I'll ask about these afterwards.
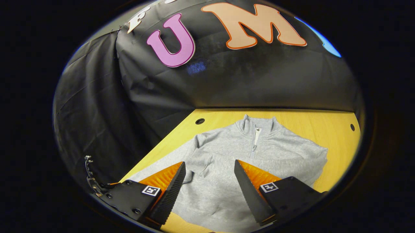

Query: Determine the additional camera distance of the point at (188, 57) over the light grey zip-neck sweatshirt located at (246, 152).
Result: 0.090 m
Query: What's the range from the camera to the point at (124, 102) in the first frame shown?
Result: 0.608 m
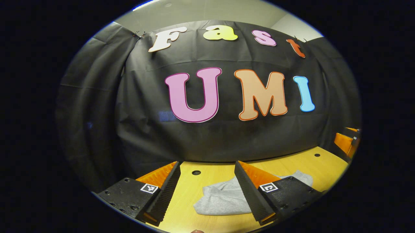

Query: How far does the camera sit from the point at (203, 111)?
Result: 0.442 m
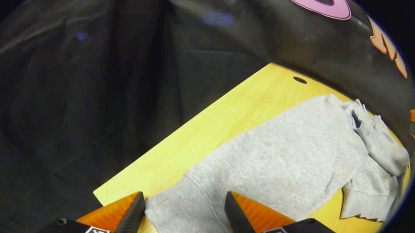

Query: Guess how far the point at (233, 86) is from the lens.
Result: 0.679 m
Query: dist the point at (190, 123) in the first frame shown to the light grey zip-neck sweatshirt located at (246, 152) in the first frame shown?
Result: 0.364 m
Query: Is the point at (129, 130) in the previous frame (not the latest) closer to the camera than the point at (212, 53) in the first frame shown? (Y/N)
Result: N
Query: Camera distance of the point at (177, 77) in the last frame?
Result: 0.663 m
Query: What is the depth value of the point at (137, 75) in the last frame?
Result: 0.460 m
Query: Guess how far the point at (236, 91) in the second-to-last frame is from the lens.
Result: 0.427 m
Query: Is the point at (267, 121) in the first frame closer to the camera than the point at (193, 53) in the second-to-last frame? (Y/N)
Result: Y
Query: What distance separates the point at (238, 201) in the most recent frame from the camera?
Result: 0.110 m
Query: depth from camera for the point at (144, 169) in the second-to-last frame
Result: 0.473 m
